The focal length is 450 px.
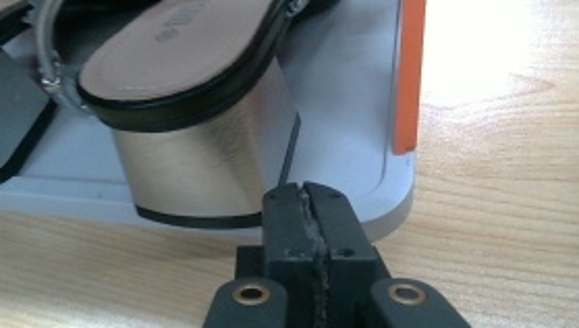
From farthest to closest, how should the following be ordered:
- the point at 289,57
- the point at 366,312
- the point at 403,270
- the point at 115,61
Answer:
the point at 289,57
the point at 403,270
the point at 115,61
the point at 366,312

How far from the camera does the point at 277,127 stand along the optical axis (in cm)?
14.9

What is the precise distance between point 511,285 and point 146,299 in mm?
112

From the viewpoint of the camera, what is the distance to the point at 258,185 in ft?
0.455

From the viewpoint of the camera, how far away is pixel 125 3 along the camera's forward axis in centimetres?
24.6

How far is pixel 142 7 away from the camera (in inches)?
9.84

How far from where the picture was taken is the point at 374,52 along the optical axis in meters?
0.196

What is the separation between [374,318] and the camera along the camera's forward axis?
0.067 meters

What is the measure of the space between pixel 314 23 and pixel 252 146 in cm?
10.6

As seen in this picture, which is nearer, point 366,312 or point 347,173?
point 366,312

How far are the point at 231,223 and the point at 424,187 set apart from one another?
6.7cm

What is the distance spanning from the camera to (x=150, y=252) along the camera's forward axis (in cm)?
15.6

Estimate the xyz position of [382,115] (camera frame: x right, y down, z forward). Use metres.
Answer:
(0.034, -0.018, 0.170)

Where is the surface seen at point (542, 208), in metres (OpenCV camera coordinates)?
(0.080, 0.014, 0.146)

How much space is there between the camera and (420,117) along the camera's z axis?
0.589ft

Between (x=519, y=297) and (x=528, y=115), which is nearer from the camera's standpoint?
(x=519, y=297)

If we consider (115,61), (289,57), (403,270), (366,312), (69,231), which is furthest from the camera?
(289,57)

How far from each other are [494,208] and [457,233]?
1.6 cm

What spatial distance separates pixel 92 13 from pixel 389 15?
0.158 meters

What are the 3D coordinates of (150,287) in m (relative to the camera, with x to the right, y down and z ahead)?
(-0.047, 0.041, 0.146)

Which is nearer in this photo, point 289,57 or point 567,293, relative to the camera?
point 567,293

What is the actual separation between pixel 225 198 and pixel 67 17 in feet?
0.578

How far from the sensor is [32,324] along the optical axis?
0.143 metres
